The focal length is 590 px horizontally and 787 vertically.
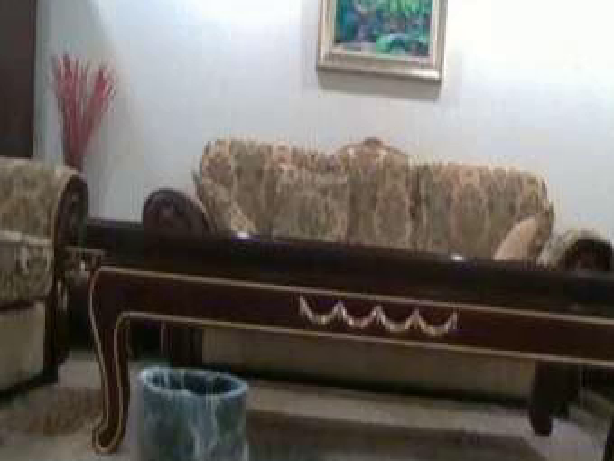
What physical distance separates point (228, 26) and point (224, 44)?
85 mm

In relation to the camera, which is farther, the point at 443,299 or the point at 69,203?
the point at 69,203

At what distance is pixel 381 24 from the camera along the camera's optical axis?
3687mm

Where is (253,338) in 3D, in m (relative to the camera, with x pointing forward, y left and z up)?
(2.687, 0.243, -0.378)

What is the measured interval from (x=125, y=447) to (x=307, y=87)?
2.361 m

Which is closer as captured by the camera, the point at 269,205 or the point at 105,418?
the point at 105,418

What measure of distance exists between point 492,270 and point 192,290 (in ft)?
2.734

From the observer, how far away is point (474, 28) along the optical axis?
366.7cm

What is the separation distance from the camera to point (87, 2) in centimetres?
378.9

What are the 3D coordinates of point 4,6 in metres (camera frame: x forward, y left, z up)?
(3.460, 1.706, 0.937)

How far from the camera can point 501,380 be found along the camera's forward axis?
8.651ft

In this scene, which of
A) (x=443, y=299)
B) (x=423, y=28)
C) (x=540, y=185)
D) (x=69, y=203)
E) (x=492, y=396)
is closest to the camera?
(x=443, y=299)

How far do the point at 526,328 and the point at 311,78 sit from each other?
2.362m

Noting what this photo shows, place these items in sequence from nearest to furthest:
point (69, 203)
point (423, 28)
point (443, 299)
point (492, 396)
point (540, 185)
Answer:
point (443, 299) → point (69, 203) → point (492, 396) → point (540, 185) → point (423, 28)

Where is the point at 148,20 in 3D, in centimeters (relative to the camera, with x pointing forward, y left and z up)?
(376.5, 97.3, 95.8)

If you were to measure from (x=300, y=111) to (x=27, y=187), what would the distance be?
1.800 meters

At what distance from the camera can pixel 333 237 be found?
3.163 m

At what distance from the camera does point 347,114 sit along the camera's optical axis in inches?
145.50

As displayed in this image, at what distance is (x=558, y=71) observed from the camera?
142.27 inches

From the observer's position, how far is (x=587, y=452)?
6.776 feet

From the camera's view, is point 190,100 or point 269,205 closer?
point 269,205

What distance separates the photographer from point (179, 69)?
3.745 m

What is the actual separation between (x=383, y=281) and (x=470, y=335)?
0.874 feet
